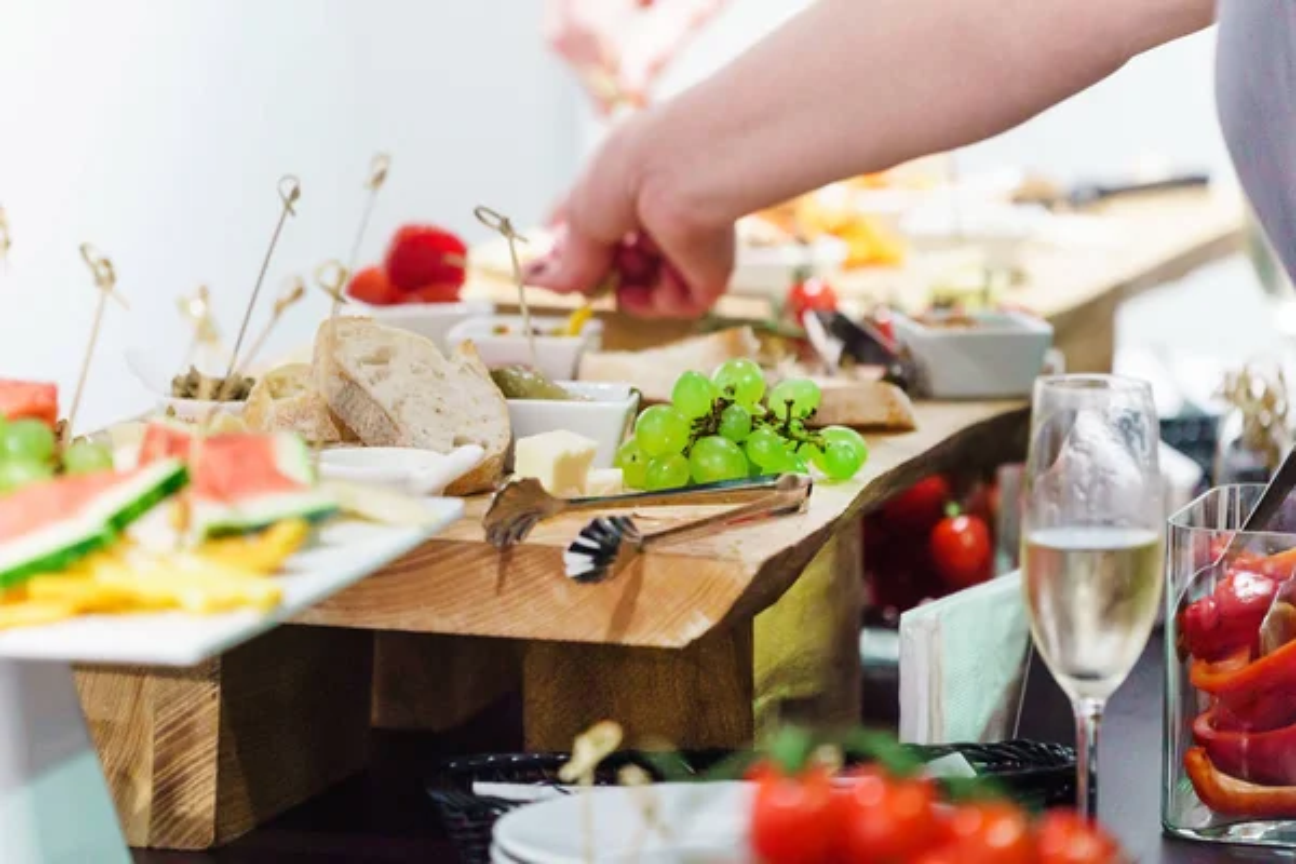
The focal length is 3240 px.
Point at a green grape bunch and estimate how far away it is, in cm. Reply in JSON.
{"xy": [735, 433], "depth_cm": 173.0}
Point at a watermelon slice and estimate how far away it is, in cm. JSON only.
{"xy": [240, 478], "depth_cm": 135.3}
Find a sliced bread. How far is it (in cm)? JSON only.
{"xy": [411, 394], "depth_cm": 168.4}
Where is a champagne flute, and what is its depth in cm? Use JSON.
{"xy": [1091, 545], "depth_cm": 137.5}
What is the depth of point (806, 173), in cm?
210.9
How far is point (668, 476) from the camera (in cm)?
170.6
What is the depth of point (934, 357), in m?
2.156
